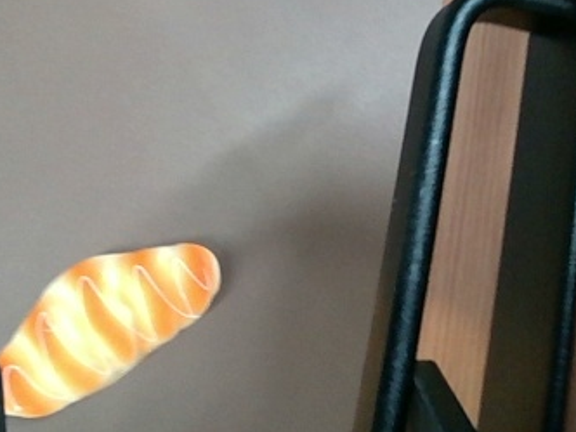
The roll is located 225 mm from the end effector's fingertips.
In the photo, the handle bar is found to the right of the gripper.
